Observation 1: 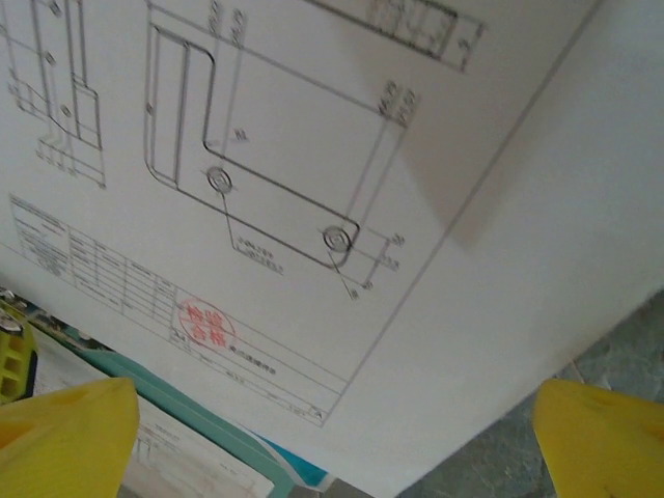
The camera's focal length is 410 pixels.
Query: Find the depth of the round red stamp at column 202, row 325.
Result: around 0.157 m
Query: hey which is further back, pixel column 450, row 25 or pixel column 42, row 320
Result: pixel column 42, row 320
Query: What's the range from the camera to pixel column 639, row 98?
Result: around 0.068 m
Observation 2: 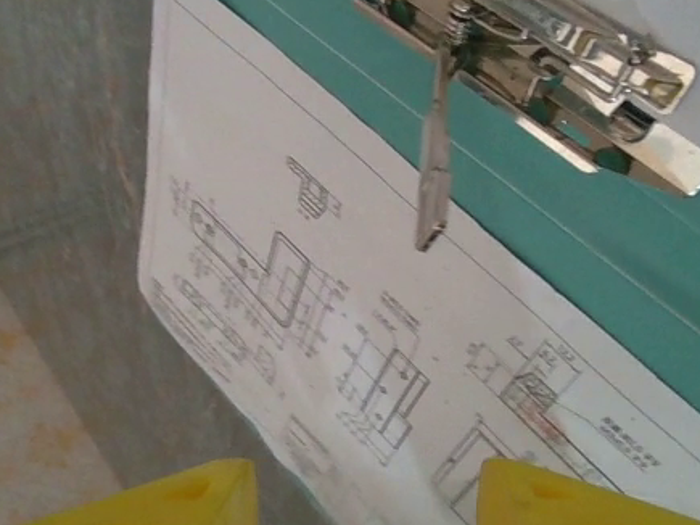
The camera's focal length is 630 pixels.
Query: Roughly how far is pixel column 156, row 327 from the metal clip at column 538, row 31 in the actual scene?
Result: around 0.329 m
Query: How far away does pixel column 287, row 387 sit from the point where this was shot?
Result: around 0.301 m
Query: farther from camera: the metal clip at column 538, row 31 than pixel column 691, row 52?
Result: yes
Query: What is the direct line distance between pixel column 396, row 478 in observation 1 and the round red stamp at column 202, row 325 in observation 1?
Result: around 0.098 m
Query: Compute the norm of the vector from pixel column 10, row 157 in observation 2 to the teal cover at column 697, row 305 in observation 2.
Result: around 0.515 m
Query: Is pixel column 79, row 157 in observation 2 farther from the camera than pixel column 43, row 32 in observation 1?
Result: yes
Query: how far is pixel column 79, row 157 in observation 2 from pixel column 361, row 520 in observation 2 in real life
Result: around 0.269 m
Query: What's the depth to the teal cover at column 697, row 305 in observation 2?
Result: around 0.137 m
